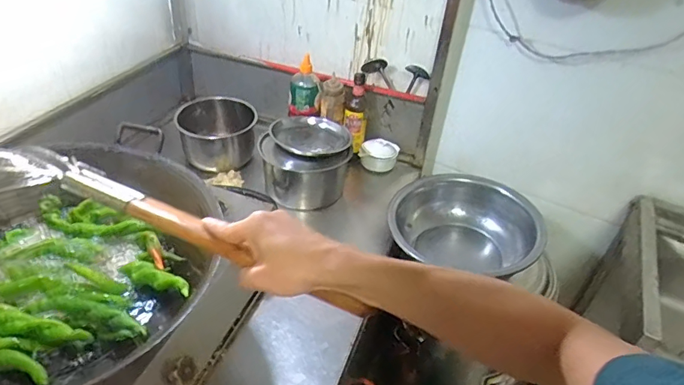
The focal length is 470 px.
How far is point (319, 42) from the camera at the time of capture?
1.372 meters

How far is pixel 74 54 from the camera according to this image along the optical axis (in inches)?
44.41

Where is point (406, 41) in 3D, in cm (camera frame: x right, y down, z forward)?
(17.1, -40.1, 125.9)

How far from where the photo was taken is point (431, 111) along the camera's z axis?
1.312 metres

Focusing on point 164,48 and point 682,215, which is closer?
point 682,215

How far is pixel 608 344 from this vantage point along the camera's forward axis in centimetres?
38.5

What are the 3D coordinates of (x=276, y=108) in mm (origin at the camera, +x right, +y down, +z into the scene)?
(-204, -262, 1475)

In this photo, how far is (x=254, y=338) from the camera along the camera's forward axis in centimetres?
89.2

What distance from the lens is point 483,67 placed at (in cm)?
131.8

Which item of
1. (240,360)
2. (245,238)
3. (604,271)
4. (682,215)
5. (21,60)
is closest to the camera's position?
(245,238)

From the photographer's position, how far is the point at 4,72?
3.149 ft

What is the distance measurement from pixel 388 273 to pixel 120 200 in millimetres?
313

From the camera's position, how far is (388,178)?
1.407 meters

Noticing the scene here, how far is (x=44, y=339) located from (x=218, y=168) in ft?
2.296

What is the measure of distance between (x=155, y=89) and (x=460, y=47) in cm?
91.5

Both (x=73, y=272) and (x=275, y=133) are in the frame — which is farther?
(x=275, y=133)

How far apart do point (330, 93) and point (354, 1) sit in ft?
0.836

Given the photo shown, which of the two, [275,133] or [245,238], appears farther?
[275,133]

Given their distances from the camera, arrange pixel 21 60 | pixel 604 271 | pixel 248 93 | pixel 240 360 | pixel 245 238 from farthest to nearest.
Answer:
pixel 248 93 > pixel 604 271 > pixel 21 60 > pixel 240 360 > pixel 245 238

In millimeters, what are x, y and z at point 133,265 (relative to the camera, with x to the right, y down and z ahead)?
(-325, 115, 739)

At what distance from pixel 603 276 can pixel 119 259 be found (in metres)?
1.233

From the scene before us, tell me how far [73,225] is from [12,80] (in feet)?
1.325

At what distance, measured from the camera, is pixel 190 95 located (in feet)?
5.163
